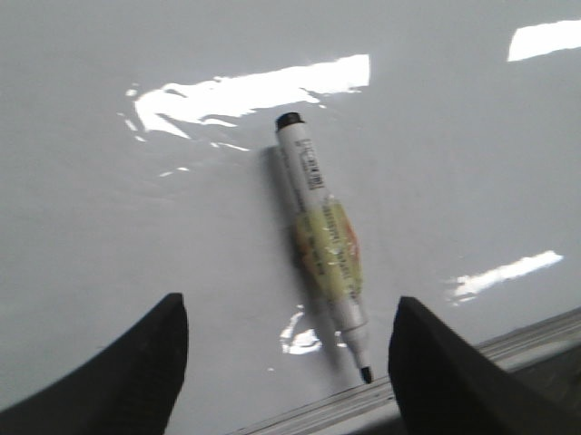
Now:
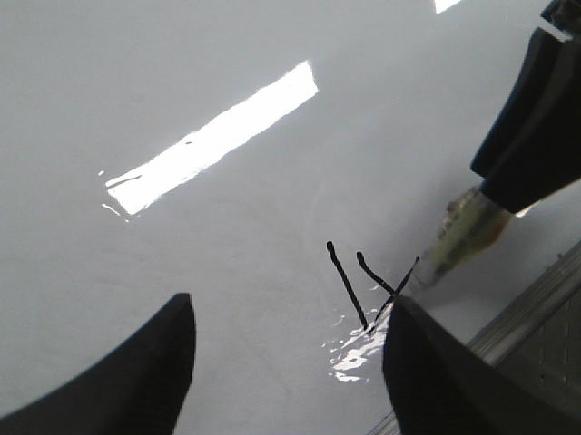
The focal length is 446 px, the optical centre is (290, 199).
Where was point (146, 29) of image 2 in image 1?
out of view
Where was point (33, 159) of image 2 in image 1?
out of view
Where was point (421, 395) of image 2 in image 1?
on the gripper
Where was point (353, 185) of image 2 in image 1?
[446, 136]
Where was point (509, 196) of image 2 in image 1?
moved
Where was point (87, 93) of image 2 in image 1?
out of view
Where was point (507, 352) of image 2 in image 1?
[536, 359]
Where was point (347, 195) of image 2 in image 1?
[436, 143]
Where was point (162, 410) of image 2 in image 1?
on the gripper
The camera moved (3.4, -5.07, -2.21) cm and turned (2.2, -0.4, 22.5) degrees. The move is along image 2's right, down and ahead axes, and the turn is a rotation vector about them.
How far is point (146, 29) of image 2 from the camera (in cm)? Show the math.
Same point in image 1: out of view, so can't triangulate
Depth: about 29.8 cm
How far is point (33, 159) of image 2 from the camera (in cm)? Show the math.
Same point in image 1: out of view, so can't triangulate
Depth: about 26.1 cm
